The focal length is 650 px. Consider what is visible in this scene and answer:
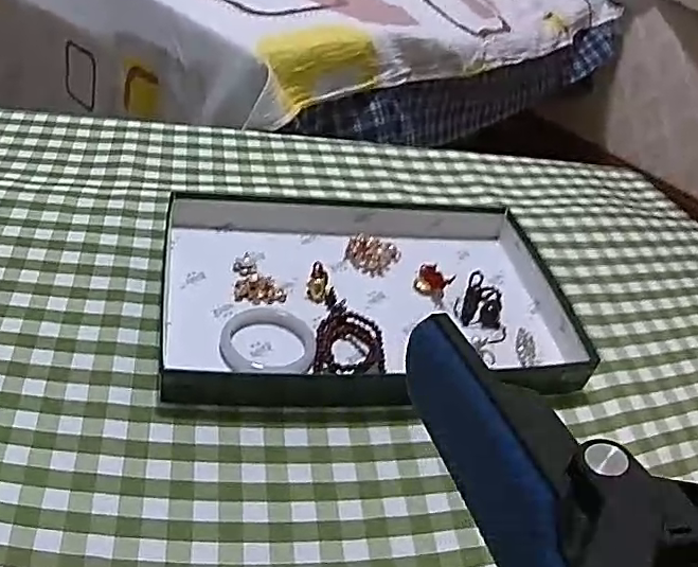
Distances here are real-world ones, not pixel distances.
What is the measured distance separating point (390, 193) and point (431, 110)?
46.5cm

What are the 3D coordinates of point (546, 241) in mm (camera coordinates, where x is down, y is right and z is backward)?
(-36, 210, -671)

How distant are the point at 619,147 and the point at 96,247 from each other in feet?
6.00

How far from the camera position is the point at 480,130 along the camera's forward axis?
1356 millimetres

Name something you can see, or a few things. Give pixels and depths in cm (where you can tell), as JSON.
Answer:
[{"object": "worktop", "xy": [51, 523], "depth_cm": 32.5}, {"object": "jewelry tray", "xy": [544, 284], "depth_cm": 56.8}, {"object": "dark beaded bracelet", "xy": [355, 342]}, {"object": "pale bangle", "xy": [264, 339]}]

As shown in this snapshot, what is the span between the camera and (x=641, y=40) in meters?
1.74

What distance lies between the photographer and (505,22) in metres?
1.33

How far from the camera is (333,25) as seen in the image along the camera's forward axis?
88.3 centimetres

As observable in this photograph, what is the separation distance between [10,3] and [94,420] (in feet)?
3.48

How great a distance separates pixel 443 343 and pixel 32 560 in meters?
0.29

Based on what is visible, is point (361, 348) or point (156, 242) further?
point (156, 242)

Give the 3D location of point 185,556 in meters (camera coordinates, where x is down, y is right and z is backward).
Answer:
(0.155, -0.079, -0.335)

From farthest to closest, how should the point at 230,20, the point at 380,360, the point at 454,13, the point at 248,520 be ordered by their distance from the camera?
the point at 454,13 → the point at 230,20 → the point at 380,360 → the point at 248,520

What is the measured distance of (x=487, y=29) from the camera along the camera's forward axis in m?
1.24

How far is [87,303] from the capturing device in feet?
1.53

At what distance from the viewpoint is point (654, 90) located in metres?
1.79

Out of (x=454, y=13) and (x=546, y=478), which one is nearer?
(x=546, y=478)

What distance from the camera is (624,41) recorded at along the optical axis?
70.06 inches
